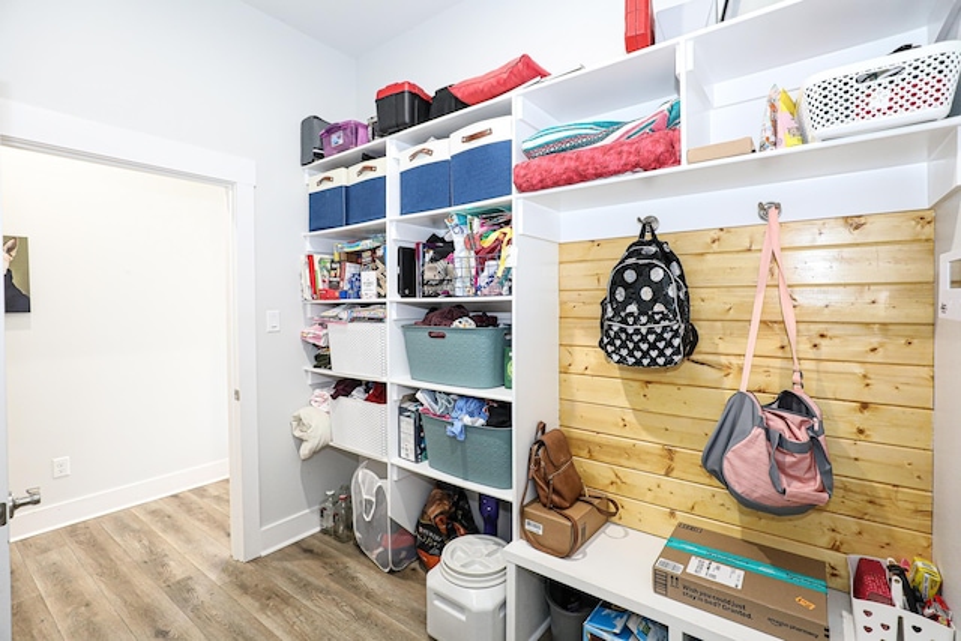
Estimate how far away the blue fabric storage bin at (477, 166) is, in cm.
187.6
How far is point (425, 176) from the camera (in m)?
2.080
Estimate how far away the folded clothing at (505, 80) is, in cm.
181.4
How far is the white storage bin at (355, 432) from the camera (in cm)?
239.8
